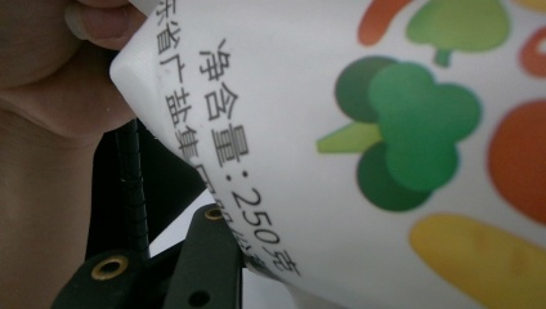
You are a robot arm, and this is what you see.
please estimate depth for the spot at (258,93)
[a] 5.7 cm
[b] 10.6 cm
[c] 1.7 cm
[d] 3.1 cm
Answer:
[a] 5.7 cm
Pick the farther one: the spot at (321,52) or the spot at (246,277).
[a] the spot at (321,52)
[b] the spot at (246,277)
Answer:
[b] the spot at (246,277)
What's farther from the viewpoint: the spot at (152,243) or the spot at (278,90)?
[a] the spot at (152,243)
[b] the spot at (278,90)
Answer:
[a] the spot at (152,243)
